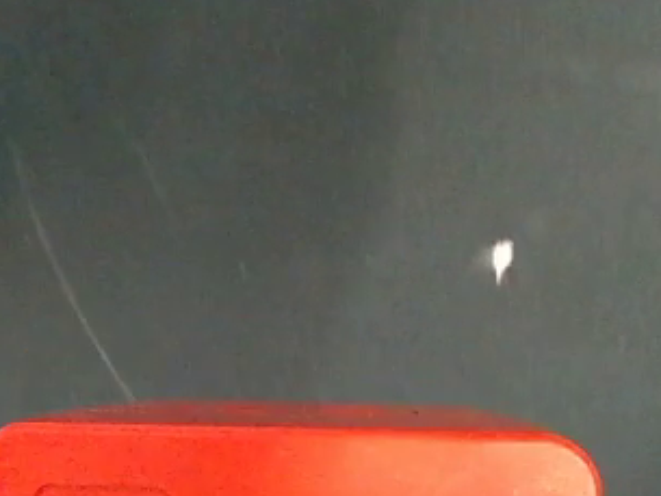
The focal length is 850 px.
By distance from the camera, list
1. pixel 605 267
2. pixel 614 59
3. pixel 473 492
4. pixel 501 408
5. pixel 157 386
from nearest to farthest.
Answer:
pixel 473 492 < pixel 614 59 < pixel 605 267 < pixel 501 408 < pixel 157 386

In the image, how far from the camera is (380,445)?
0.251 ft

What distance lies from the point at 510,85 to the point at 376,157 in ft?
0.105

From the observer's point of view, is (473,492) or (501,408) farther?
(501,408)

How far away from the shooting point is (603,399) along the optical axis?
0.688 ft

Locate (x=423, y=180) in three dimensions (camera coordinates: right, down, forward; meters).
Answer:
(0.020, -0.014, 0.194)

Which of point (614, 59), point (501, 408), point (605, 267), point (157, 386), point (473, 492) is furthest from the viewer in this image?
point (157, 386)

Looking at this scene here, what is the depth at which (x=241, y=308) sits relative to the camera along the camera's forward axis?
22.1cm

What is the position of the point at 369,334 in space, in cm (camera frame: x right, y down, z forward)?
(1.0, 2.2, 21.6)

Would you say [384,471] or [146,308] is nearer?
[384,471]

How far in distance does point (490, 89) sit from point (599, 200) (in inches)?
1.31

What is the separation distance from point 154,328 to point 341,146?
76 millimetres

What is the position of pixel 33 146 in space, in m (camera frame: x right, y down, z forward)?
(-0.074, -0.025, 0.212)

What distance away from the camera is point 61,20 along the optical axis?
0.642 ft

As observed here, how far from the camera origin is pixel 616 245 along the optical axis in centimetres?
19.1

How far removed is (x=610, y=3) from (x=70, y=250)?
141mm

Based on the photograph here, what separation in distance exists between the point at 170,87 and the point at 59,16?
0.029 meters

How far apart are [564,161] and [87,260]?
12.2cm

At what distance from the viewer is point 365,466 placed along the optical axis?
0.076m

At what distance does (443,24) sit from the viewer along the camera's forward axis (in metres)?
0.178

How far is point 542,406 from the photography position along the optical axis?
0.214 m

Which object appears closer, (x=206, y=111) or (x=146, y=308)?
(x=206, y=111)

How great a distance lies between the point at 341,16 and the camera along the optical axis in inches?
7.15
